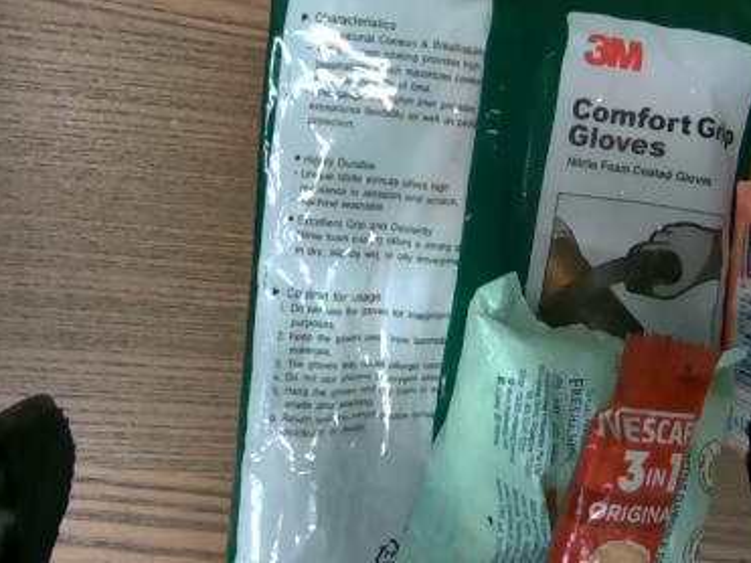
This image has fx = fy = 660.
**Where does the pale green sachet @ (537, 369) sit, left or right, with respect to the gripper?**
Right

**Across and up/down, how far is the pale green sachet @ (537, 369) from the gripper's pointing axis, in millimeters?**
Right 27 millimeters, down 23 millimeters

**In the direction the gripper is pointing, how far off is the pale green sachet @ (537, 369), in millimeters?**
41 millimeters

